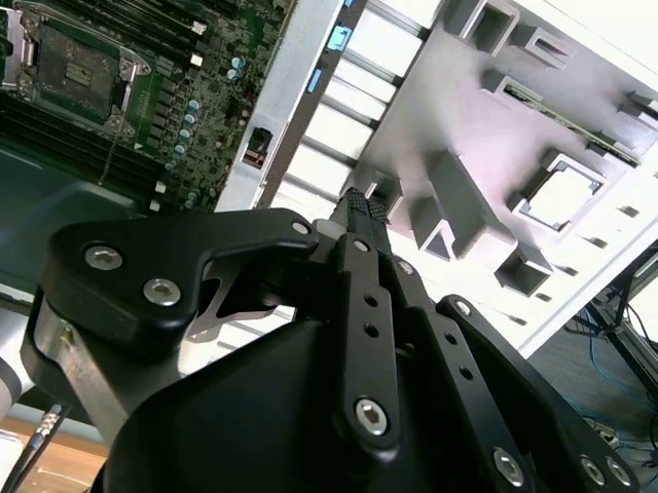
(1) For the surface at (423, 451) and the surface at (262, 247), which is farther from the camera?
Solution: surface at (262, 247)
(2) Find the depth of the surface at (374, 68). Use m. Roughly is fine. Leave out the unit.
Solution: 0.33
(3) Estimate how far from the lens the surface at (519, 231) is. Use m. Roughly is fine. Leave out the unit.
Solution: 0.40
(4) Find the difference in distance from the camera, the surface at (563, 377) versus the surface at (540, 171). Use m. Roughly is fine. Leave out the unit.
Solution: 1.31
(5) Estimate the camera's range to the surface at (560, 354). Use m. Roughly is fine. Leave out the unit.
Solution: 1.61
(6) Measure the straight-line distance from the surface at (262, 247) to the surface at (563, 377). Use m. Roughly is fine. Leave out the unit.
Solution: 1.94
